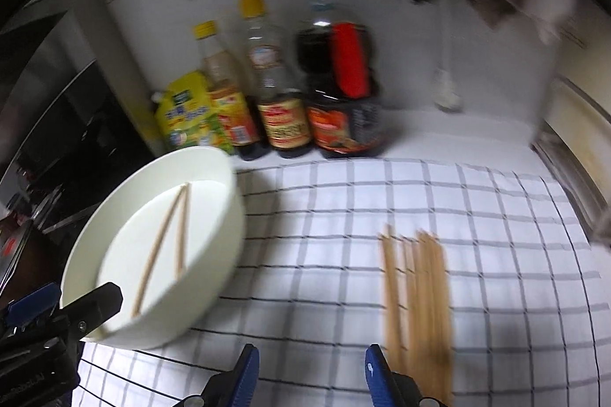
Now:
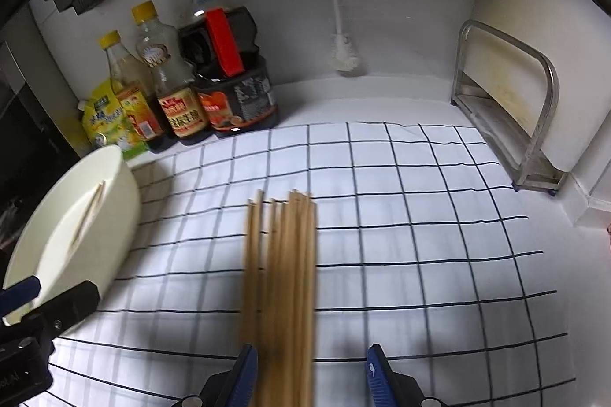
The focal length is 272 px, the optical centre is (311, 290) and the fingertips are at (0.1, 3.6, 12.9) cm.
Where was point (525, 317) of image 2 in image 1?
[594, 362]
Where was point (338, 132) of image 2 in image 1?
[450, 174]
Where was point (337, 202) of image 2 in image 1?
[460, 247]
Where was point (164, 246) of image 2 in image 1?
[282, 269]
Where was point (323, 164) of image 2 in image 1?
[442, 205]
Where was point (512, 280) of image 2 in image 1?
[587, 331]
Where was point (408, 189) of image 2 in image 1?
[515, 241]
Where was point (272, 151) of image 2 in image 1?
[393, 185]
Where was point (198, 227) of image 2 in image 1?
[324, 254]
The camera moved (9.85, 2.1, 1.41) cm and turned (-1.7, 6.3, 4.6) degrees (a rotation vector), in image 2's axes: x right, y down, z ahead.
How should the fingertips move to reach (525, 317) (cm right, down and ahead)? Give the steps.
In image 1: (594, 362)
Lens distortion: too large to triangulate
Depth ≈ 16.9 cm
Right of the camera ≈ 17.4 cm
Down from the camera ≈ 2.2 cm
From the fingertips = (right, down, depth) - fingertips = (17.4, 2.2, 16.9) - (0.1, 3.6, 12.9) = (17.3, -1.4, 4.0) cm
If I closed now, would that point be between the fingertips? no
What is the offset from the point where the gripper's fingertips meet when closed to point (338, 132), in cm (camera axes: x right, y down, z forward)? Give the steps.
In image 1: (450, 174)
Lens distortion: too large to triangulate
Depth ≈ 27.6 cm
Right of the camera ≈ 3.1 cm
Down from the camera ≈ -18.3 cm
From the fingertips = (right, down, depth) - fingertips = (3.1, -18.3, 27.6) - (0.1, 3.6, 12.9) = (3.0, -21.9, 14.7) cm
If I closed now, would that point be between the fingertips? no
